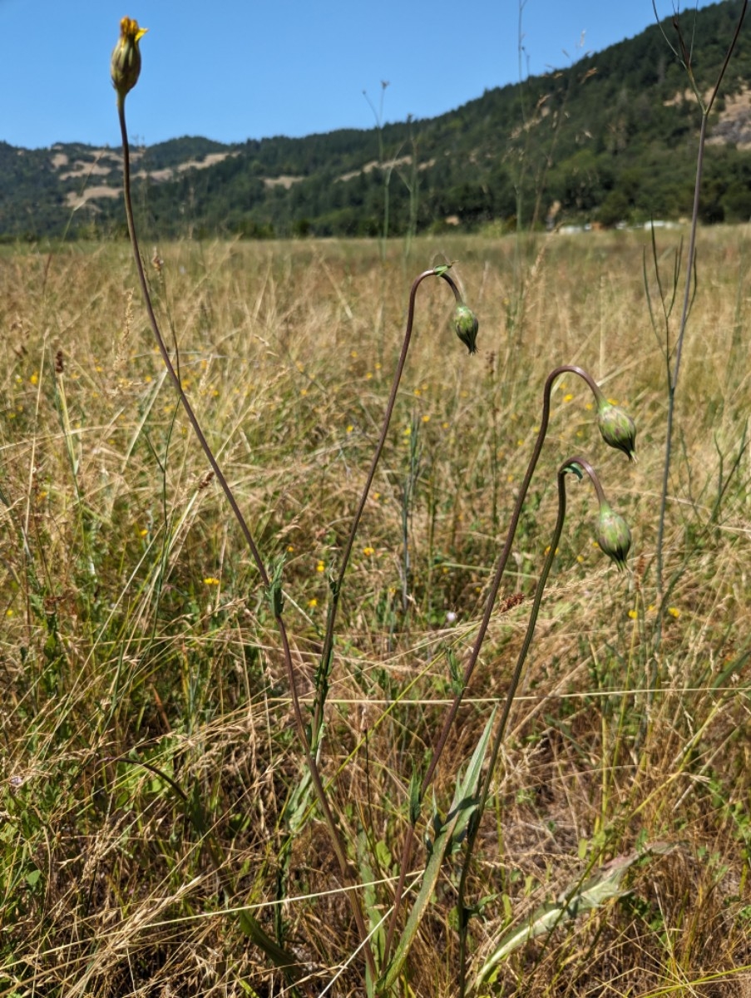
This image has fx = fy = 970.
- How far does the green leaf at (441,850) sit from the flower stalk at (232,500)? Use a full sentence.
- Between the flower stalk at (232,500) and the green leaf at (441,850), the distance is 6 in.
- Say the depth of the green leaf at (441,850). Use a full sentence.
- The distance from the camera to the green leaf at (441,850) comes out to 13 in.
- Between point (26,678) and the flower stalk at (232,500), which is further from where the shot was taken? Use a full sentence.
- Between the flower stalk at (232,500) and point (26,678), the greater distance from the camera belongs to point (26,678).
- I'd like the distance from the camera to point (41,802). Use a full sentence.
- The depth of point (41,802) is 16 in.
- distance from point (41,802) to point (26,678)? Use a full sentence.
- Taking depth into account, point (41,802) and point (26,678) are 3 in apart.
